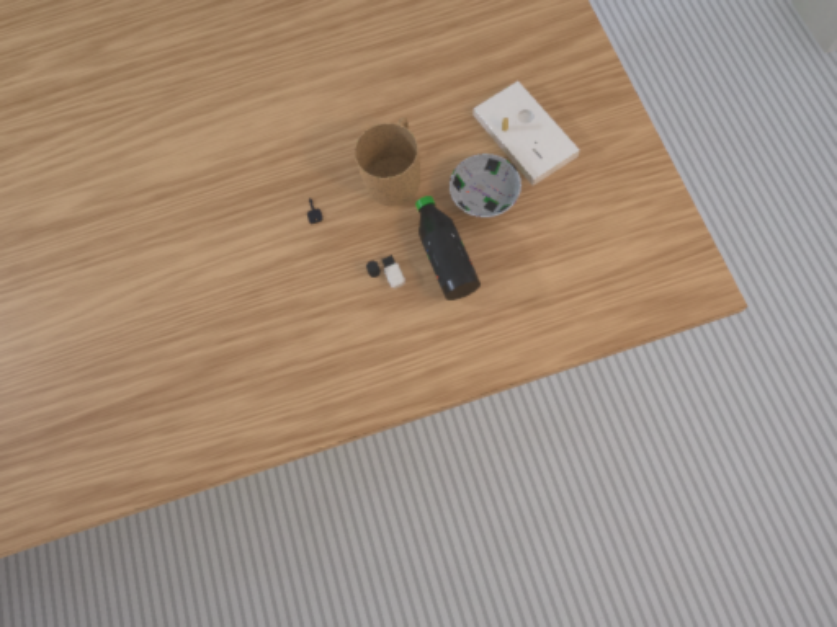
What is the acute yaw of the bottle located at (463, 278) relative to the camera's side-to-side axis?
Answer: 69 degrees
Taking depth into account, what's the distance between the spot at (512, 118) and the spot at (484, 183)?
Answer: 125 millimeters
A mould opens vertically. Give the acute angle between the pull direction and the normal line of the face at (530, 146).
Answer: 2 degrees
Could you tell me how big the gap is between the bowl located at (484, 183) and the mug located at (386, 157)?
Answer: 50 millimeters
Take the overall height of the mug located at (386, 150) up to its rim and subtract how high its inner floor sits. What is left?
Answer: 90 millimeters
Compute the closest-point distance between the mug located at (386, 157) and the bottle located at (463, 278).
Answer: 23 millimeters
